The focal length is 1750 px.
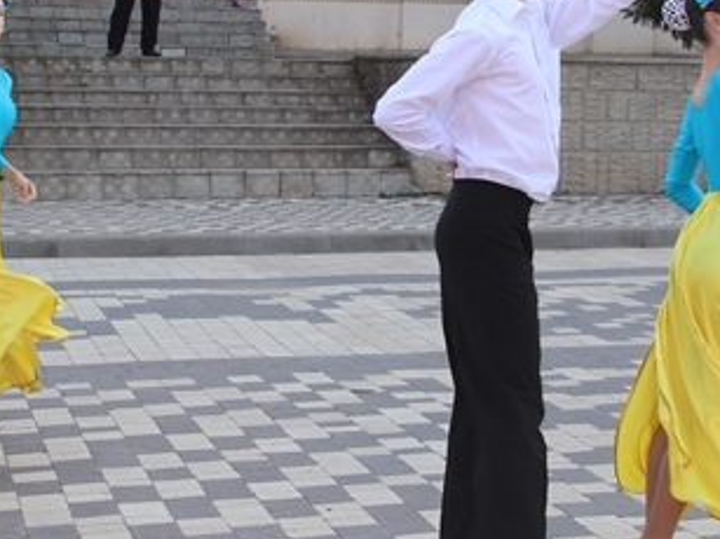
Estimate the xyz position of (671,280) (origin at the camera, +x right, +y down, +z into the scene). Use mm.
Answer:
(955, 33, 5341)

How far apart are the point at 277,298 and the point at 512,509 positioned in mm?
6780

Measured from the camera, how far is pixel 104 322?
1039 centimetres

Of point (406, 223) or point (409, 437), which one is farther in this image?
point (406, 223)

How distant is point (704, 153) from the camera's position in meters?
5.56

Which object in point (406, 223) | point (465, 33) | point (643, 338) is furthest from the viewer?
point (406, 223)

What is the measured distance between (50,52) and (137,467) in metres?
15.6

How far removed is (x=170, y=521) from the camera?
610 cm

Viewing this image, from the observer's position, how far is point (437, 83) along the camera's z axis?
4.64 meters

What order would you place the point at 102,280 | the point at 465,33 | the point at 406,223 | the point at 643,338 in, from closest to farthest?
1. the point at 465,33
2. the point at 643,338
3. the point at 102,280
4. the point at 406,223

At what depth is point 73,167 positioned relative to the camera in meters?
17.3

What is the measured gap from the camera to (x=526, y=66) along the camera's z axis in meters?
4.74

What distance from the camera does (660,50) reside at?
88.0ft

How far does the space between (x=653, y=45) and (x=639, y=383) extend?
2205cm

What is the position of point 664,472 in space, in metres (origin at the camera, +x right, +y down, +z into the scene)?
(0.91, 0.60, 5.23)

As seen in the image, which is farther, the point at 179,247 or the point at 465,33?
the point at 179,247

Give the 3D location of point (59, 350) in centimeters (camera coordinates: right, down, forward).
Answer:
(-159, 42, 941)

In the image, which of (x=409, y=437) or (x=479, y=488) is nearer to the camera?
(x=479, y=488)

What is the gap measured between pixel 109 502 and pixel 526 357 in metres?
2.15

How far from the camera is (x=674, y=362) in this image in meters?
5.17

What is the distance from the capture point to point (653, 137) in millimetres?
17908

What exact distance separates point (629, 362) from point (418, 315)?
1865 millimetres

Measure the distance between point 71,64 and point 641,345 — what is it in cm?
1136
